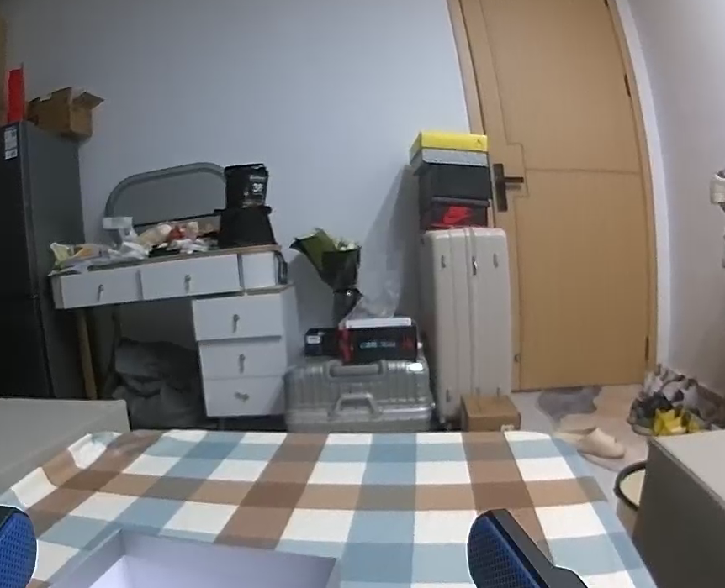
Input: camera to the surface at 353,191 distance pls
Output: 227.6 cm
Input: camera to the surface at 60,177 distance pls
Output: 207.8 cm
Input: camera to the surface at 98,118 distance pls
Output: 226.0 cm
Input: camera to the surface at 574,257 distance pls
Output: 229.3 cm
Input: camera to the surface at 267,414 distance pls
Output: 190.2 cm
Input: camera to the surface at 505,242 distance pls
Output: 177.9 cm
